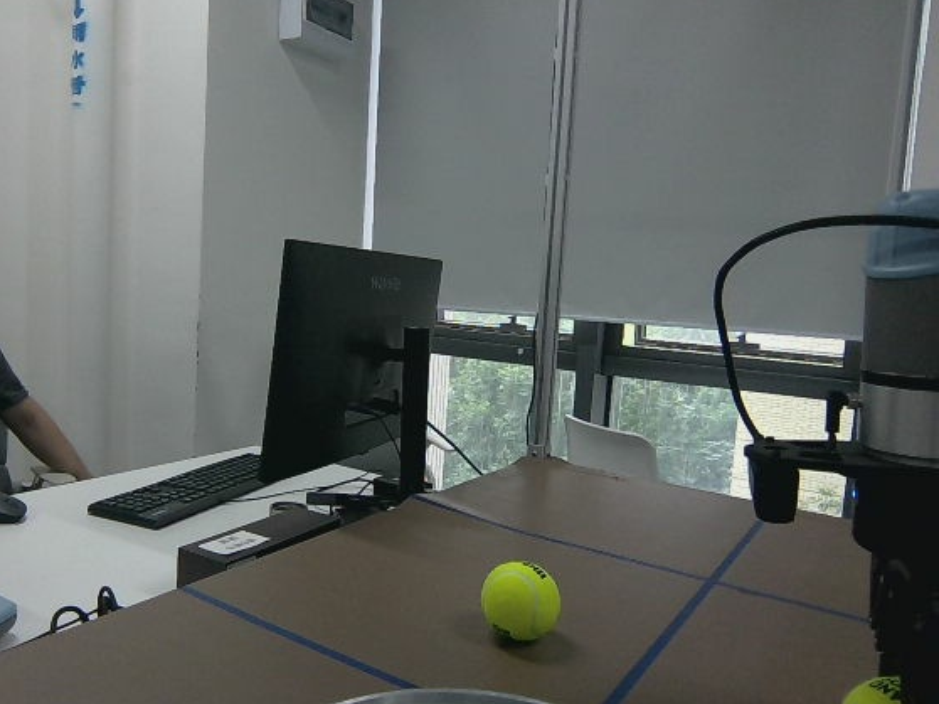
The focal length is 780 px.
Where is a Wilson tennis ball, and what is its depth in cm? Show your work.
Pixel: (522, 600)
Edge pixels: (482, 601), (559, 601)
Size in the image = 559 − 482 = 77 px
True size ≈ 6.6 cm
Depth = focal length × true size / size in the image = 780 × 6.6 / 77 = 66.9 cm
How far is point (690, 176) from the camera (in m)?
2.409
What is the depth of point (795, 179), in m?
2.275
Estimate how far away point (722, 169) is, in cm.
236.3
